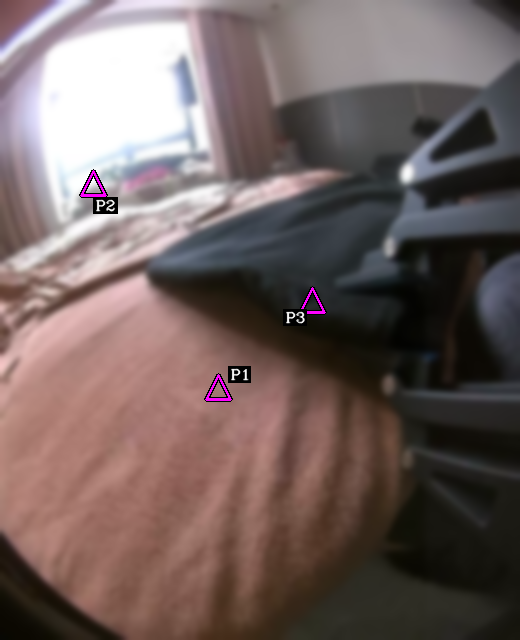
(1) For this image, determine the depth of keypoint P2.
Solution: About 1.127 metres.
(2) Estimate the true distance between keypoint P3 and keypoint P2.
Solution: Around 1.833 metres.
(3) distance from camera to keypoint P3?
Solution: About 0.117 metres.
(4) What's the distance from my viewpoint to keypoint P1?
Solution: Maybe 0.119 metres.
